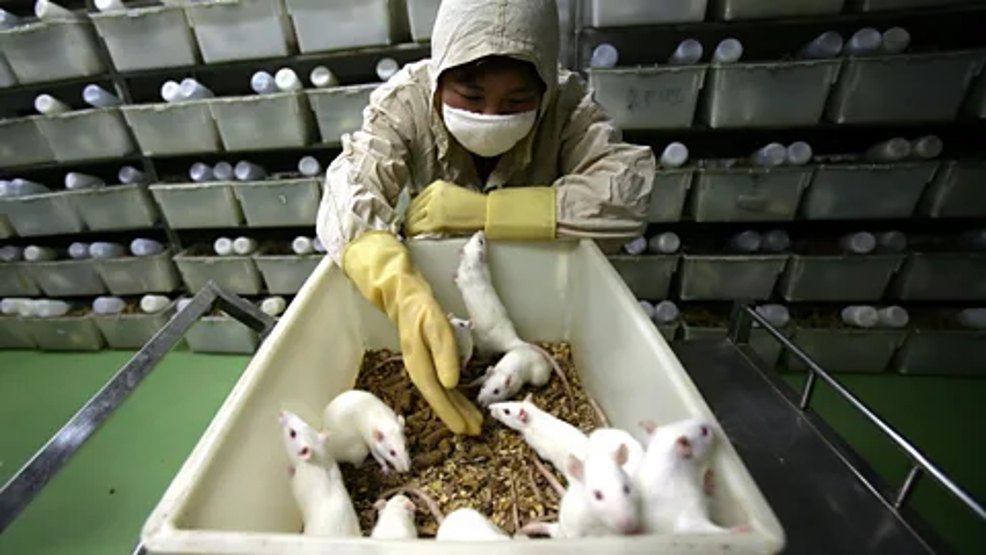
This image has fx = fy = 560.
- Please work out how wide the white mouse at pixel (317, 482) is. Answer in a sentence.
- To grasp the white mouse at pixel (317, 482), the gripper must open about 5.8 cm.
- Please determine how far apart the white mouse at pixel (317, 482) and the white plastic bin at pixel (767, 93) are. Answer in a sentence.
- The direct distance between the white mouse at pixel (317, 482) and the white plastic bin at pixel (767, 93) works out to 124.7 cm.
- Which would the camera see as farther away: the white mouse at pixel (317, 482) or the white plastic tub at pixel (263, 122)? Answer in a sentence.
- When the white mouse at pixel (317, 482) and the white plastic tub at pixel (263, 122) are compared by camera distance, the farther is the white plastic tub.
